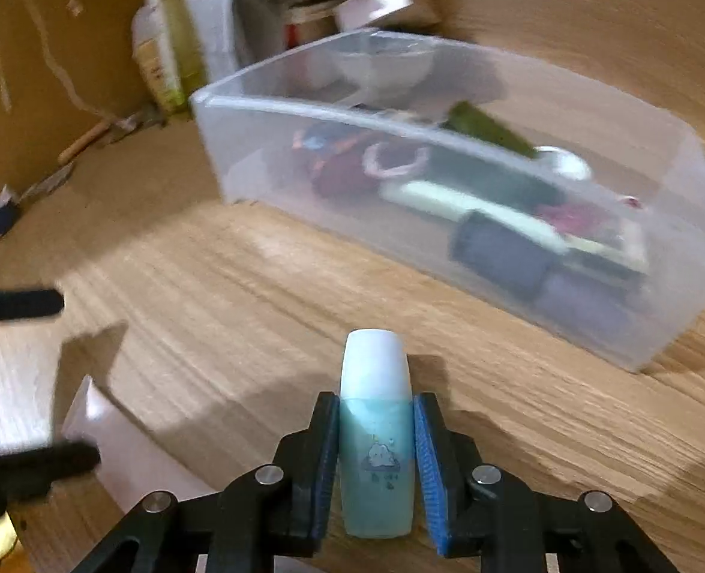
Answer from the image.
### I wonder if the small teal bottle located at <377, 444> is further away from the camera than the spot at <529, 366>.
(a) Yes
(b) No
b

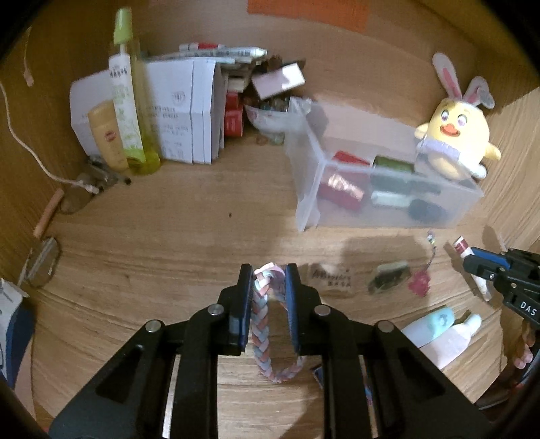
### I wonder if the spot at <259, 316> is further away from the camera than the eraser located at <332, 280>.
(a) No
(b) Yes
a

